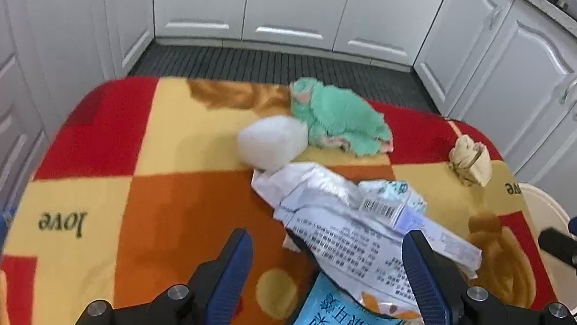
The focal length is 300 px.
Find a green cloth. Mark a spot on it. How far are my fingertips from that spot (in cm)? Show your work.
Where the fingertips would meet: at (326, 242), depth ~ 13.1 cm
Green cloth: at (337, 118), depth ~ 26.7 cm
Forward = object depth - fingertip depth = 26.7 - 13.1 = 13.6 cm
Right of the fingertips ~ 0.9 cm
Down from the fingertips ~ -7.7 cm
Total distance = sqrt(forward**2 + right**2 + down**2) = sqrt(13.6**2 + 0.9**2 + (-7.7)**2) = 15.7 cm
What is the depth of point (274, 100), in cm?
33.2
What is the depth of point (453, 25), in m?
1.164
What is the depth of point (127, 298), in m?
0.160
